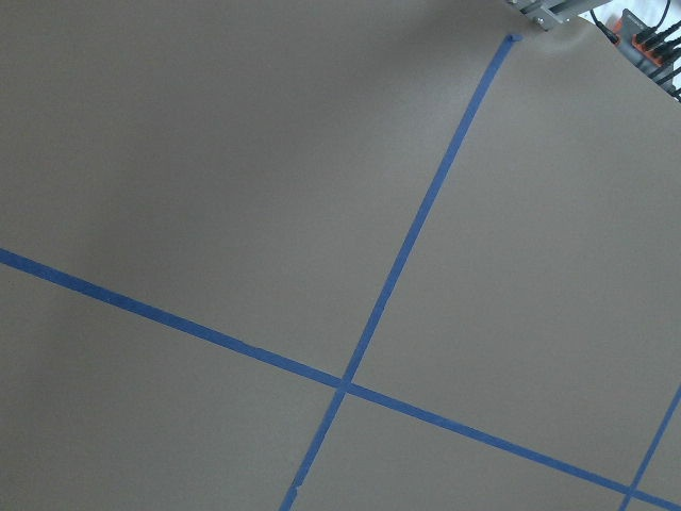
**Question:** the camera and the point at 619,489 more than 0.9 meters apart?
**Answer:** no

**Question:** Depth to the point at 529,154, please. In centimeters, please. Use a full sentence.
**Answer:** The point at 529,154 appears at a camera distance of 47 centimeters.

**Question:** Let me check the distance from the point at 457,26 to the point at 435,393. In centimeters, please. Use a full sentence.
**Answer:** Between the point at 457,26 and the point at 435,393, the distance is 34 centimeters.

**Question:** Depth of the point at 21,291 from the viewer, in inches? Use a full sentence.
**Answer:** From the viewpoint of this photo, the point at 21,291 is 14 inches away.

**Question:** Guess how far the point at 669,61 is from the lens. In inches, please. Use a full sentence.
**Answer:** In this image, the depth of the point at 669,61 is roughly 20 inches.

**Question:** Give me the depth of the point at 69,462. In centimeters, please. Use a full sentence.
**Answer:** Measured from the camera, the point at 69,462 is 39 centimeters away.

